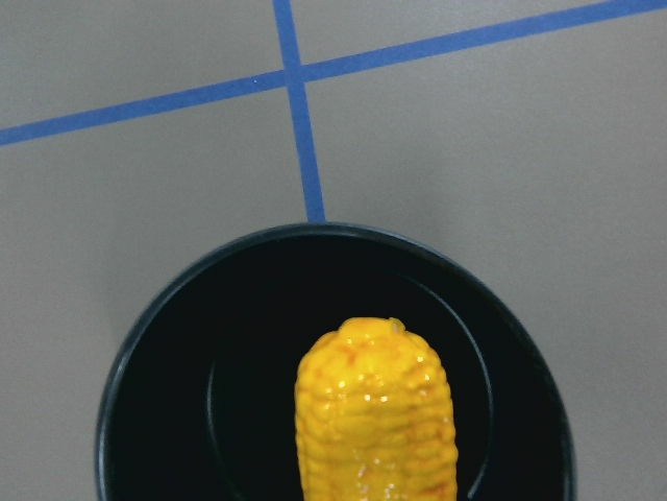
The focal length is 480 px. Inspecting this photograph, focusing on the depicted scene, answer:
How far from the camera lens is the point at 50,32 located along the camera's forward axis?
29.3 centimetres

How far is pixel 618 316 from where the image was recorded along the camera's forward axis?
0.245 m

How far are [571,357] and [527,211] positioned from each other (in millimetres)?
78

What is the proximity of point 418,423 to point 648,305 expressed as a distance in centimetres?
15.4

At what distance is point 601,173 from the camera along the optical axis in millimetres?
250

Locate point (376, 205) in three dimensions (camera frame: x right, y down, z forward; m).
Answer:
(0.023, -0.024, 0.263)

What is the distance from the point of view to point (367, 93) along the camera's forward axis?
26.7 cm

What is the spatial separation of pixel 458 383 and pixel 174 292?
0.492 ft

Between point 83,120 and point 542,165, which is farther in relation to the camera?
point 83,120

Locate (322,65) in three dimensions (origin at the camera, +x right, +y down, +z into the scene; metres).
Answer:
(-0.006, -0.103, 0.271)

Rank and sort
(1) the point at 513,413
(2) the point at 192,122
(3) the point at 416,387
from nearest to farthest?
1. (3) the point at 416,387
2. (1) the point at 513,413
3. (2) the point at 192,122

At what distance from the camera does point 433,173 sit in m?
0.260

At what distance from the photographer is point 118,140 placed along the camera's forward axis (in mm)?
283

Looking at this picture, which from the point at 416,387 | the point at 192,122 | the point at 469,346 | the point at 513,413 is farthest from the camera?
the point at 192,122

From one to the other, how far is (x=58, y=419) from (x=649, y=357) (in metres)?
0.323

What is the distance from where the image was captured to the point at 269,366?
257 millimetres

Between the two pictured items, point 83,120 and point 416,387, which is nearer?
point 416,387

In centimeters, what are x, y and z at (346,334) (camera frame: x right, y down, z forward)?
(0.5, 3.3, 18.3)

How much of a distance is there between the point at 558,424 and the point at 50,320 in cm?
27.0

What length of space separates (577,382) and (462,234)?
9.5 centimetres

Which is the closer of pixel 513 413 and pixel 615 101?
pixel 513 413

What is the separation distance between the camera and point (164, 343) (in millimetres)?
206

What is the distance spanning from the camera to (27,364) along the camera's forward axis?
0.281 metres
